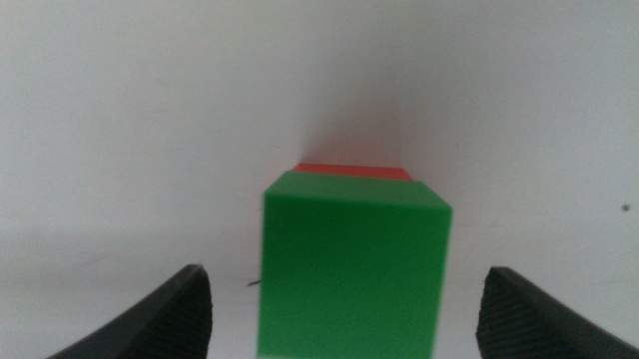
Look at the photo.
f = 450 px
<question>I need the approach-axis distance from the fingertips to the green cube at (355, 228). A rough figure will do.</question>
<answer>0.02 meters</answer>
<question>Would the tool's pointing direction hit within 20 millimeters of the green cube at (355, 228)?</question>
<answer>Yes</answer>
